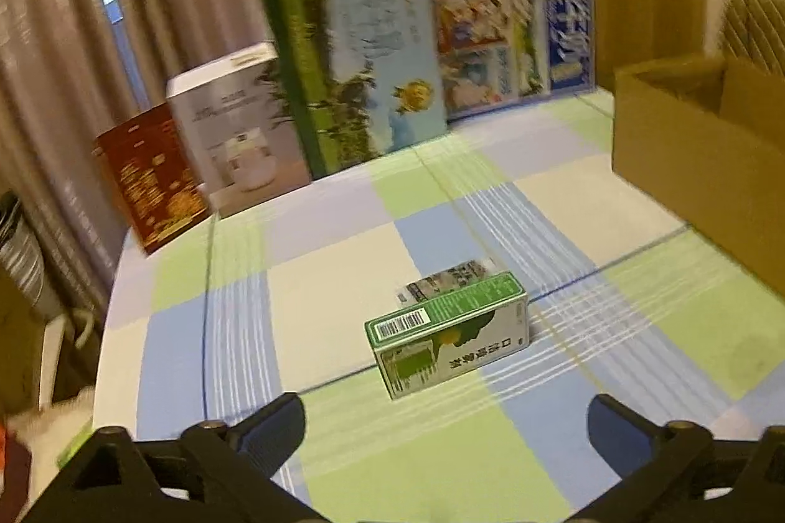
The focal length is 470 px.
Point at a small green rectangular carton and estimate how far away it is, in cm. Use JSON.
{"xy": [447, 336], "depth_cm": 32.2}
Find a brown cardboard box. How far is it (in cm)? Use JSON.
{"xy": [731, 145], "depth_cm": 33.9}
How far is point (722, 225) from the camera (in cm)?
39.1
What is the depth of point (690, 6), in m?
0.83
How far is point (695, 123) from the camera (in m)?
0.37
